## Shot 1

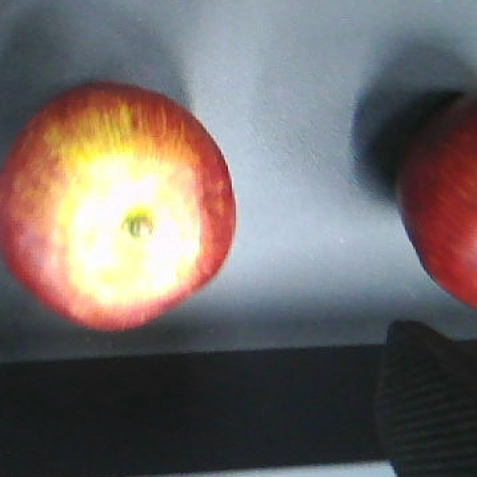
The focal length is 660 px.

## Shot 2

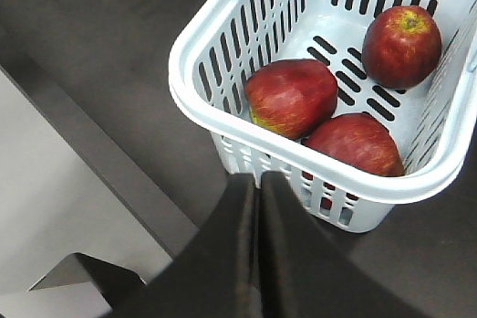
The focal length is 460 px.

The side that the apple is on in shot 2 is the right.
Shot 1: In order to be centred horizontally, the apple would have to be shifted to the right.
